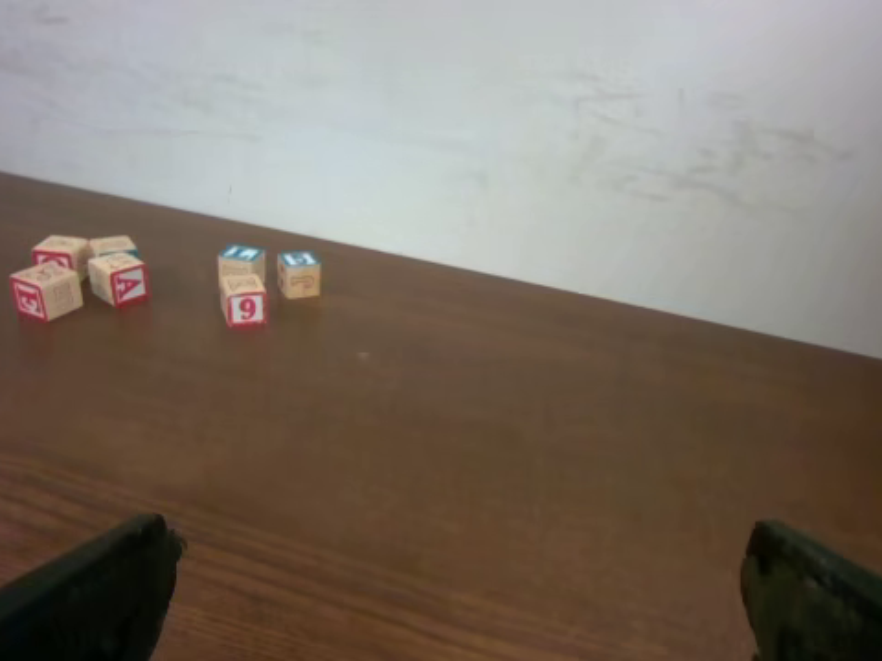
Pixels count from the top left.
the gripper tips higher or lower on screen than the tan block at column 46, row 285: Lower.
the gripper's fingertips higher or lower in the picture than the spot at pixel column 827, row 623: Higher.
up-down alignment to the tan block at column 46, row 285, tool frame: Down: 3.0 inches.
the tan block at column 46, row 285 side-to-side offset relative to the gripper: Left: 11.6 inches.
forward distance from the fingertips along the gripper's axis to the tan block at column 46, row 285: 12.8 inches.
